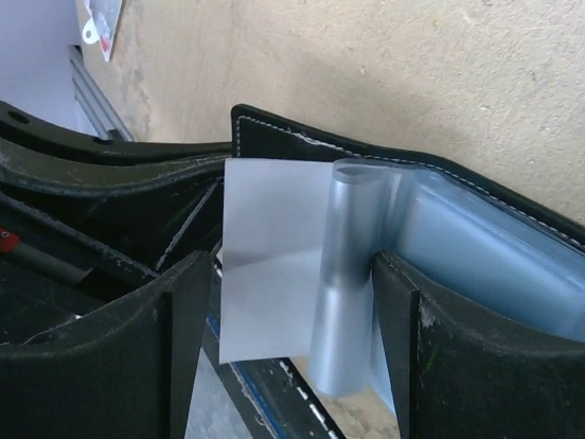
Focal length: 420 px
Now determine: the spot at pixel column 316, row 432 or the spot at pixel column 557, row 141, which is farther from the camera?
the spot at pixel column 316, row 432
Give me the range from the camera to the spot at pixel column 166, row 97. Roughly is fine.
about 33cm
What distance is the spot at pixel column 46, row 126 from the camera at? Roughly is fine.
about 17cm
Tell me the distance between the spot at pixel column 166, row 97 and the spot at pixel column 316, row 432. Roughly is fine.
about 26cm
